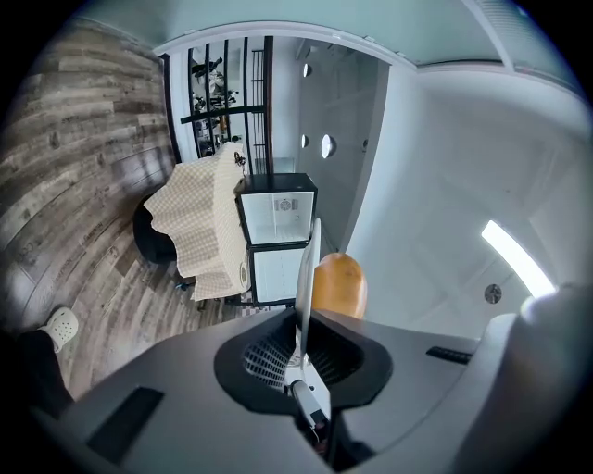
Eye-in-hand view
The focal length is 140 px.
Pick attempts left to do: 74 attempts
(1) Estimate depth: point (x=185, y=164). Report lengths in cm. Write numbers in words.
Solution: Forty-six centimetres.
(2) Tell which is farther away: the point at (x=340, y=286) or point (x=241, y=299).
Solution: Point (x=241, y=299).
(3) Need the closer of point (x=282, y=213) and point (x=401, y=210) to the camera.
Solution: Point (x=282, y=213).
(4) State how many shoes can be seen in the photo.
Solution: One shoe
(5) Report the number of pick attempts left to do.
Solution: There are 74 pick attempts left to do.
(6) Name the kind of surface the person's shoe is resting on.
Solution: A wood-look floor
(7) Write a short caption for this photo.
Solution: A fisheye view from a gripper shows a room turned on its side, with a wood-look floor and a cloth-covered piece of furniture.
